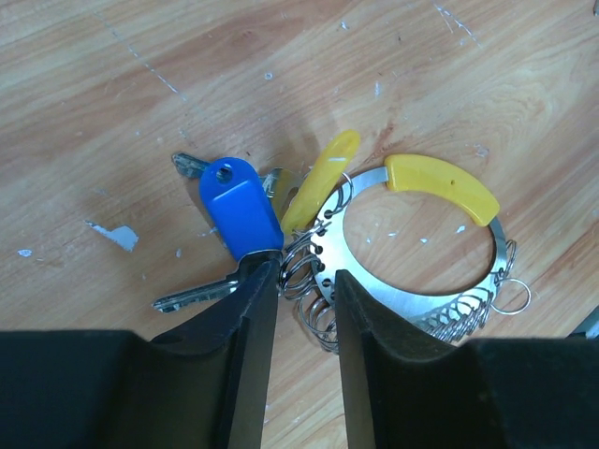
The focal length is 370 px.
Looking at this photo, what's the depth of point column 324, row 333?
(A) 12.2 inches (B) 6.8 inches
B

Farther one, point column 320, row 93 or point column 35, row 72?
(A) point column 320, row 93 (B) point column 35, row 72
A

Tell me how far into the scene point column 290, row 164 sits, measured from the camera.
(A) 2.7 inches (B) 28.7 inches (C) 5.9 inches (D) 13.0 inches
C

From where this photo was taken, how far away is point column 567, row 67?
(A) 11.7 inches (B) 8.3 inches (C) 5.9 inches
B

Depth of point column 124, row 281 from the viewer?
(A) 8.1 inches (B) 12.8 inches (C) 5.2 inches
C

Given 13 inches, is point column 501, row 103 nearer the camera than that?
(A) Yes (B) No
A

